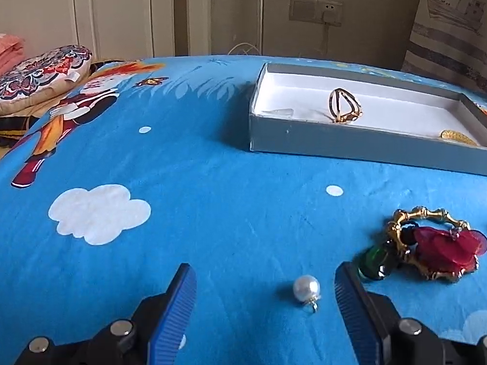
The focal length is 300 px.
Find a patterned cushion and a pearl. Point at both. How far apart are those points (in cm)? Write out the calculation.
Patterned cushion: at (42, 77), depth ≈ 55.3 cm
Pearl: at (306, 287), depth ≈ 14.2 cm
Offset in the image plane ≈ 67.7 cm
Depth offset = 55.3 - 14.2 = 41.1 cm
Straight-line distance = sqrt(offset in the image plane^2 + depth offset^2) = sqrt(67.7^2 + 41.1^2) = 79.2 cm
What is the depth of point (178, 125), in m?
0.284
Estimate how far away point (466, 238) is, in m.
0.144
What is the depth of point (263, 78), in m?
0.331
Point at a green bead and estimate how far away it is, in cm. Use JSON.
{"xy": [376, 263], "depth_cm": 15.9}
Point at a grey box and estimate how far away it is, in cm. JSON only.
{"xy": [430, 108], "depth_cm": 35.9}
